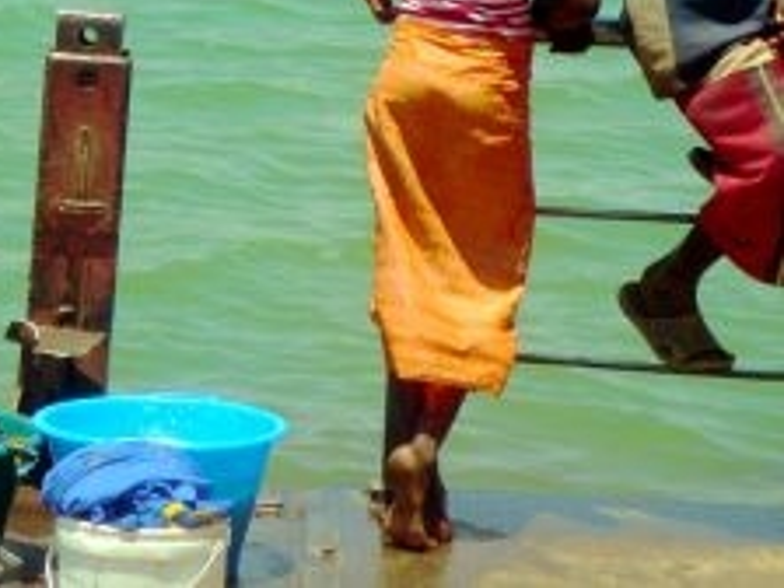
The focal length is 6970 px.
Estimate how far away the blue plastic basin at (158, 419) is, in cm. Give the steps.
Edges: (33, 422), (259, 496)
Physical span ≈ 35.5 cm
Span in pixels = √((259 - 33)² + (496 - 422)²) = 238 px
Depth = focal length · physical span / span in pixels = 6970 · 35.5 / 238 = 1039.6 cm
